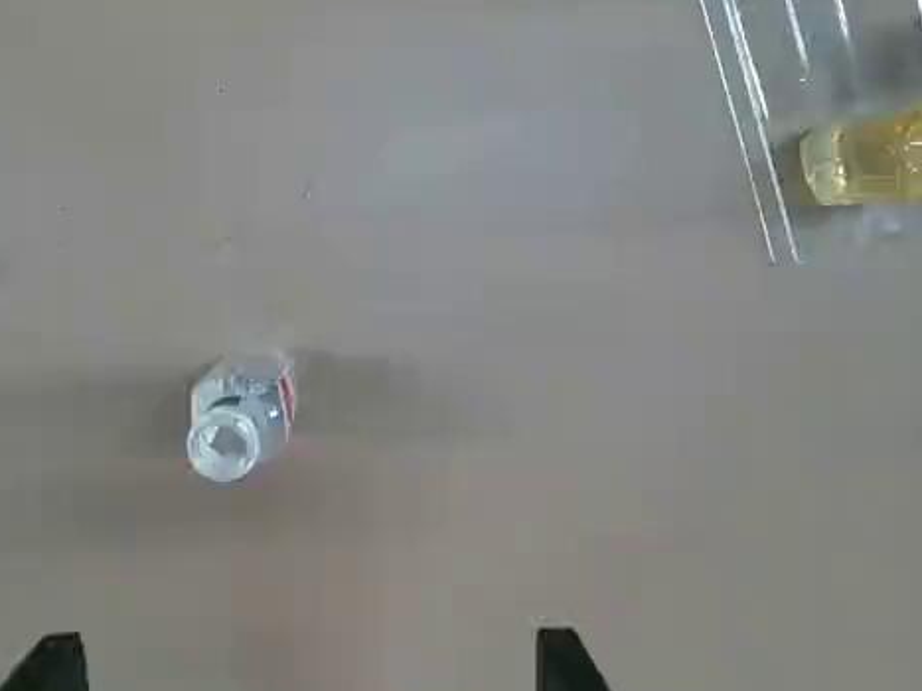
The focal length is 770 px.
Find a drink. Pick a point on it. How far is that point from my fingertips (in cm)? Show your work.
Where the fingertips would meet: at (318, 634), depth ≈ 15.6 cm
Drink: at (917, 154), depth ≈ 47.7 cm
Ahead = object depth - fingertip depth = 47.7 - 15.6 = 32.1 cm
Right of the fingertips ≈ 35.9 cm
Down from the fingertips ≈ -18.8 cm
Straight-line distance = √(ahead² + right² + down²) = √(32.1² + 35.9² + (-18.8)²) = 51.7 cm
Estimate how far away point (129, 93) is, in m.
0.59
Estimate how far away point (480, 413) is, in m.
0.63
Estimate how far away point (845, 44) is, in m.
0.58
